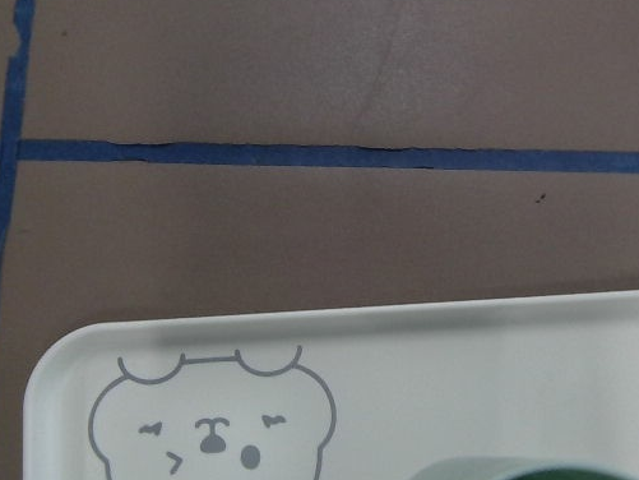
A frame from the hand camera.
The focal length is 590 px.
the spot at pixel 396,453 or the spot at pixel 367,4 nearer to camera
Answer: The spot at pixel 396,453.
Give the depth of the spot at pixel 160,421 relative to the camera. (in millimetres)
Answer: 244 millimeters.
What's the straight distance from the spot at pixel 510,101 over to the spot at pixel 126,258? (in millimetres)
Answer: 186 millimeters.
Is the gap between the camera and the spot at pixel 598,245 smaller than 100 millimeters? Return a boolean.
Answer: False
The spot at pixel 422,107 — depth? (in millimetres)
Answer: 271 millimeters.
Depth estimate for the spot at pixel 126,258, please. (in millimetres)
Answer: 260 millimeters.
